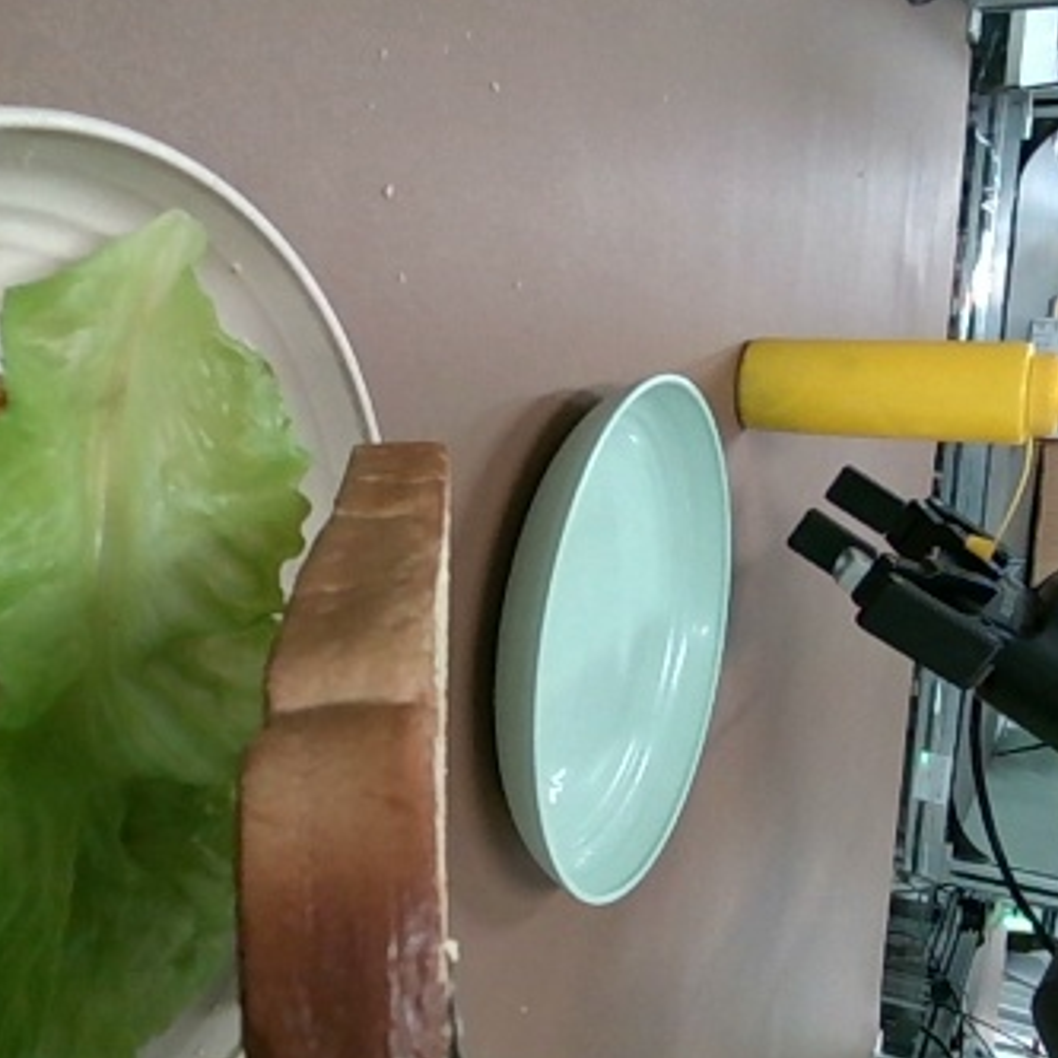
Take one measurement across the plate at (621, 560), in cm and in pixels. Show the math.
Physical span ~ 19.2 cm
Edges: (574, 895), (647, 383)
Span in the image = sqrt((647 - 574)**2 + (895 - 383)**2) = 517 px
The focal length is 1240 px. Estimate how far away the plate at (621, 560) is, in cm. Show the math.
Distance from the camera = focal length * physical span / span in the image = 1240 * 19.2 / 517 = 46.1 cm
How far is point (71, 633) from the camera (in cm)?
19.9
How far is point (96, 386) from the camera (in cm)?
20.8
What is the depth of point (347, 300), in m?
0.318
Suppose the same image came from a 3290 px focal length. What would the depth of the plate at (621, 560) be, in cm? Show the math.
Distance from the camera = focal length * physical span / span in the image = 3290 * 19.2 / 517 = 122.2 cm
